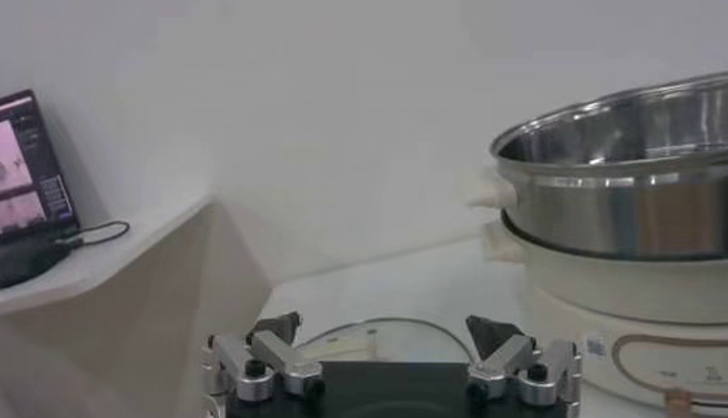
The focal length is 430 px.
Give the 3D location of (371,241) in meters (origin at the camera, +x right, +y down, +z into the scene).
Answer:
(0.015, 0.061, 0.799)

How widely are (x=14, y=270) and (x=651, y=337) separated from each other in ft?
2.289

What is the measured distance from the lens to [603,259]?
0.317 m

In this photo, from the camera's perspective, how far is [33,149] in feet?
2.527

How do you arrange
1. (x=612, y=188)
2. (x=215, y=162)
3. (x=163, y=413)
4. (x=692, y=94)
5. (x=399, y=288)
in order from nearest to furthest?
(x=612, y=188), (x=692, y=94), (x=399, y=288), (x=215, y=162), (x=163, y=413)

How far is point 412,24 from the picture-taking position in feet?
2.273

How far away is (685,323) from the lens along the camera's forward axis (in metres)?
0.310

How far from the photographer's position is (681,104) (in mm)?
459

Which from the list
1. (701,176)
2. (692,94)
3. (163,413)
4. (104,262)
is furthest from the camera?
(163,413)

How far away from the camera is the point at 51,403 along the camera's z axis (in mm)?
960

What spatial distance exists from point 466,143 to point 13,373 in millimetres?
1089

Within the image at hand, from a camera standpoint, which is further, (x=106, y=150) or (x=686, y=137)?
(x=106, y=150)

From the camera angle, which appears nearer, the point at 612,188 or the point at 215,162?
the point at 612,188

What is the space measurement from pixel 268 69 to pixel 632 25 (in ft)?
1.919

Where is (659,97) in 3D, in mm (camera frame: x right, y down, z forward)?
(327, -124, 469)

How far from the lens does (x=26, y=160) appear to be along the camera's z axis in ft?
2.542

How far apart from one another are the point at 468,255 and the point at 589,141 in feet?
0.926

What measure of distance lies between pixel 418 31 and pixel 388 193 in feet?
0.896

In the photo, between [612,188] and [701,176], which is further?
[612,188]

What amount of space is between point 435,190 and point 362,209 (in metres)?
0.135

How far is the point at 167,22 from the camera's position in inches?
28.68

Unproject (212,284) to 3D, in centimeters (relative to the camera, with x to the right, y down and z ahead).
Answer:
(-30.1, 15.1, 85.3)

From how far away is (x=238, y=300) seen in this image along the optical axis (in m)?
0.858
